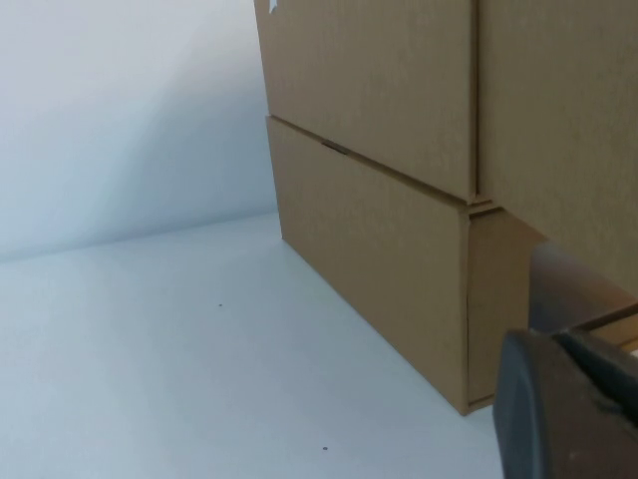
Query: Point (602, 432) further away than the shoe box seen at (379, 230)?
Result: No.
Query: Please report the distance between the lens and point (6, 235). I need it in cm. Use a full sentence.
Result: In this image, the depth of point (6, 235) is roughly 66.7 centimetres.
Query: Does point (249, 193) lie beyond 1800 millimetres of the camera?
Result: No.
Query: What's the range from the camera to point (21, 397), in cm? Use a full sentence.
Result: In this image, the depth of point (21, 397) is roughly 44.9 centimetres.
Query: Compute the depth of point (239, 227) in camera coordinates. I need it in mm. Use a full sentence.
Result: In this image, the depth of point (239, 227) is roughly 712 millimetres.
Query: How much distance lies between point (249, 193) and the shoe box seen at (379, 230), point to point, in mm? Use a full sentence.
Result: Measured point to point, point (249, 193) and the shoe box seen at (379, 230) are 346 millimetres apart.
